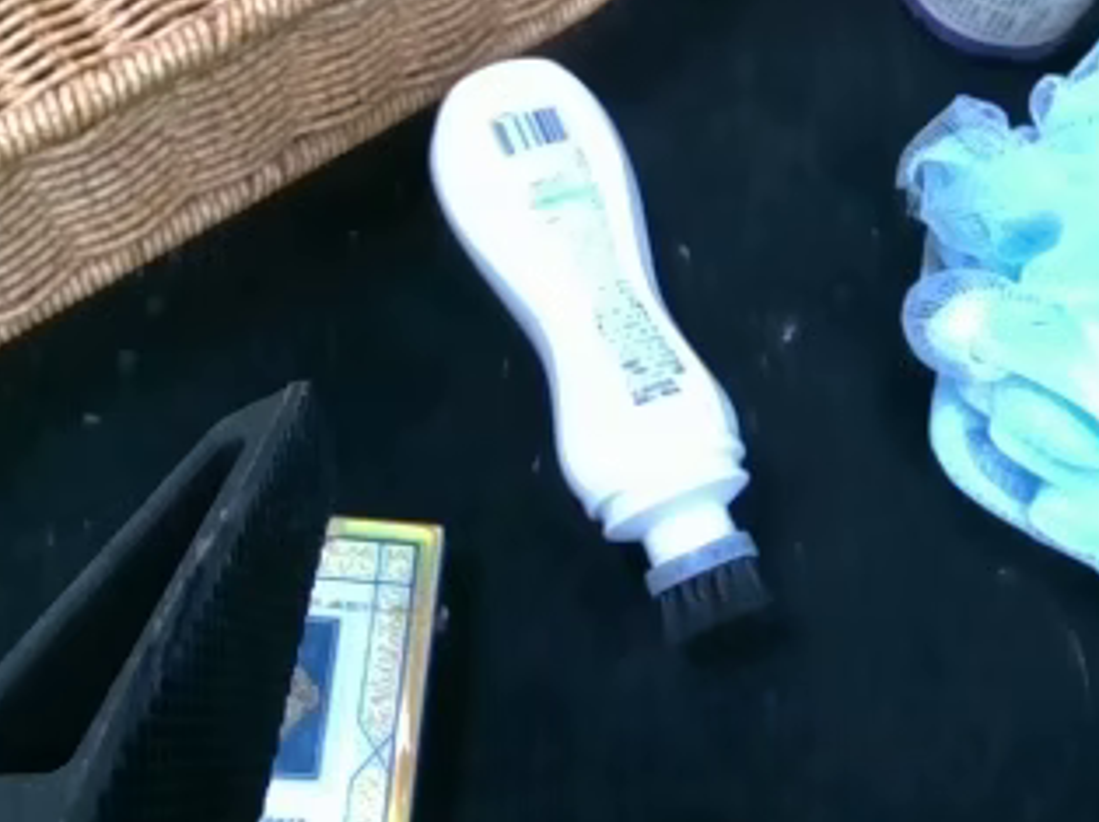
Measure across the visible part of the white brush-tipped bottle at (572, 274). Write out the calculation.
Actual span ≈ 14.7 cm
Endpoints: (487, 67), (716, 624)
Span in the image = √((716 - 487)² + (624 - 67)²) = 602 px
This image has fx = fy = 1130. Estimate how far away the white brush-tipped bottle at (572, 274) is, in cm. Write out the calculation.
Distance from the camera = focal length × actual span / span in the image = 1130 × 14.7 / 602 = 27.6 cm
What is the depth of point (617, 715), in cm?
26.8
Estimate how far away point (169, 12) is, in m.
0.301
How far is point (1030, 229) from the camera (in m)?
0.243
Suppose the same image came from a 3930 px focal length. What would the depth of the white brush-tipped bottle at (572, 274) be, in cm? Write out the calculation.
Distance from the camera = focal length × actual span / span in the image = 3930 × 14.7 / 602 = 96.0 cm
